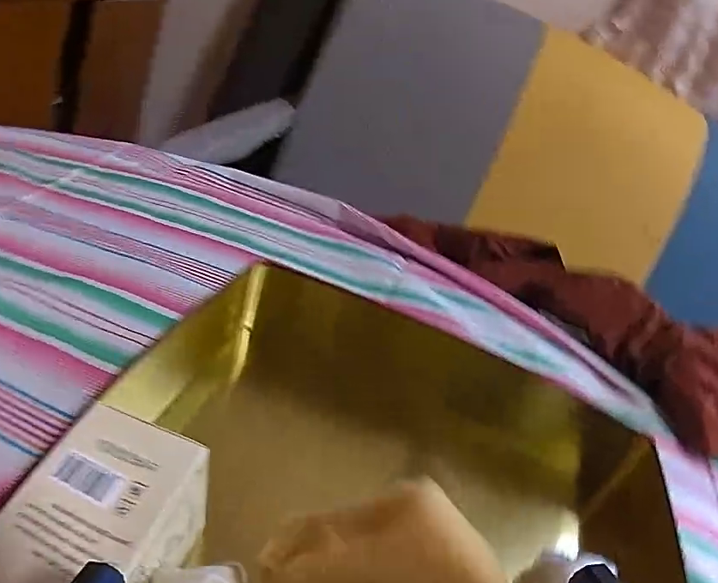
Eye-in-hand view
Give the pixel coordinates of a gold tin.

(417,361)

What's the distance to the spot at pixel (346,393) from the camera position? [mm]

I'd estimate 313 millimetres.

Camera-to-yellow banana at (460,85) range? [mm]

I can't find the yellow banana in this picture.

